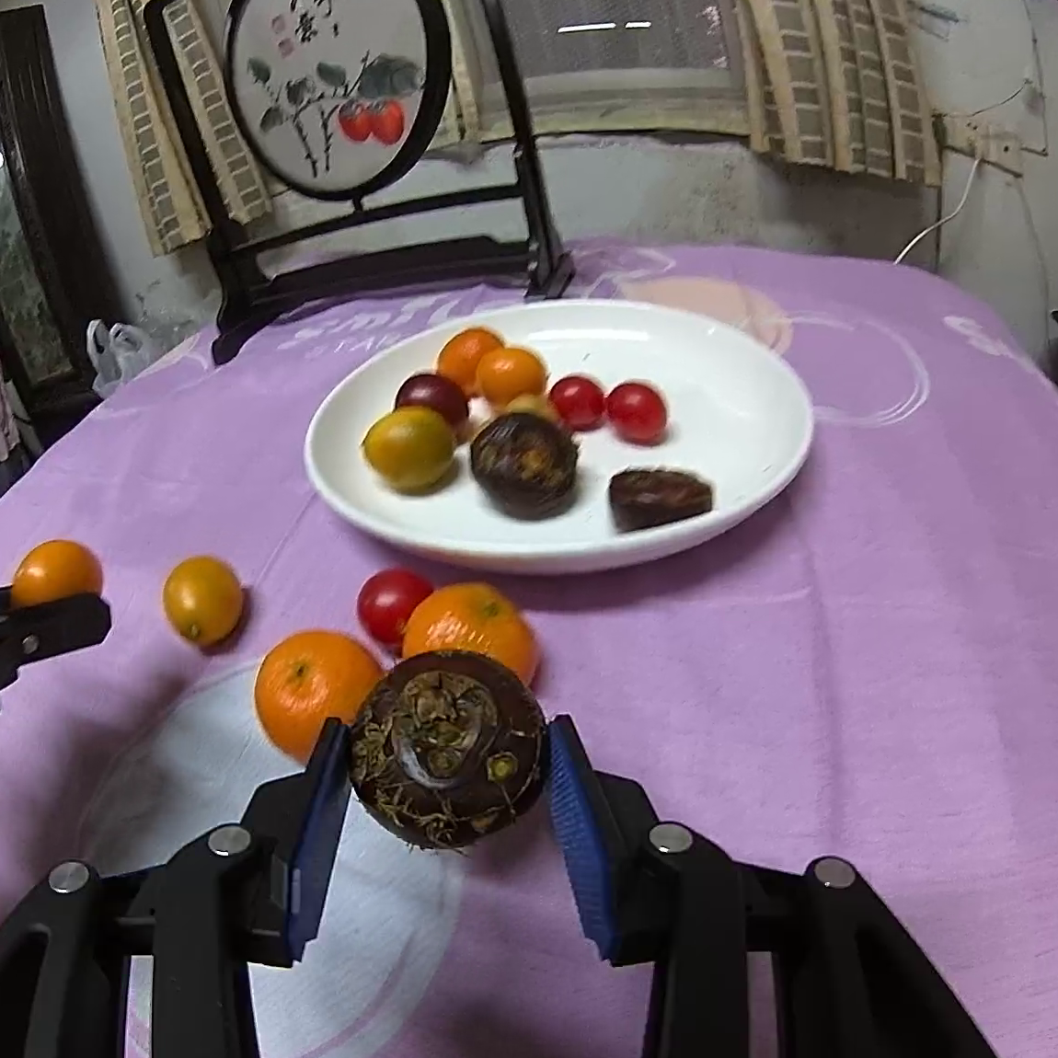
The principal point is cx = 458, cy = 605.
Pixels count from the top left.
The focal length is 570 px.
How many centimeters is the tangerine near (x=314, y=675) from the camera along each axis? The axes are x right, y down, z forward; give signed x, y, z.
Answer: (-4.2, 2.6, 16.8)
